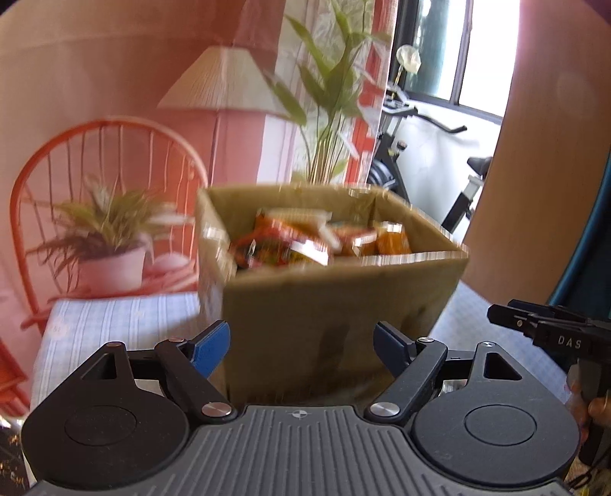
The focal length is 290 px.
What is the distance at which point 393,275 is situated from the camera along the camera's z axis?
25.5cm

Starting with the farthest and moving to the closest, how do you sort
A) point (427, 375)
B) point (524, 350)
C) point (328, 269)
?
point (524, 350) → point (328, 269) → point (427, 375)

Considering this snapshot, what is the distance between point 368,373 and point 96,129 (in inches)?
21.45

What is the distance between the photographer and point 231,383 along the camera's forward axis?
0.26 metres

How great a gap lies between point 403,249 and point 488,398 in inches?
12.62

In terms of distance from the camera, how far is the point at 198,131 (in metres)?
0.45

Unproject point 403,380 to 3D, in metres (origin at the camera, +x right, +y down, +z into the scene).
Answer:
(0.029, 0.035, 0.071)

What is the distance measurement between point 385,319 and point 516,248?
511mm

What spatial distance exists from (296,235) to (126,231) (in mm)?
352

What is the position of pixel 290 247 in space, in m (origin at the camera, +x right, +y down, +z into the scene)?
(-0.010, -0.011, 0.280)

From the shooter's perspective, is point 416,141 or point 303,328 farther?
point 416,141

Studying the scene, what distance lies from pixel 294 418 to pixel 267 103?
571 mm

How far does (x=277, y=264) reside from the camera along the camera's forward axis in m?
0.28

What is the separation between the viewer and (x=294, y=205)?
0.40 m

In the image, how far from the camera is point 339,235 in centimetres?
37.3

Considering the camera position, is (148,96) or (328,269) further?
(148,96)

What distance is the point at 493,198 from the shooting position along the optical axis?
594 millimetres

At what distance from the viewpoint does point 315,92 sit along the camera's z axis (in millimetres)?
561

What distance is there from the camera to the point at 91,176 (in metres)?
0.36

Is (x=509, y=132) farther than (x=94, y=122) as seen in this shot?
Yes

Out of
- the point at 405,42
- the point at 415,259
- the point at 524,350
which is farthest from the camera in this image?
the point at 405,42

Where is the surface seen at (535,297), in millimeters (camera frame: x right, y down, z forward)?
(557, 93, 495)

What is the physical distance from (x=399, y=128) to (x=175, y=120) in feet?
4.58
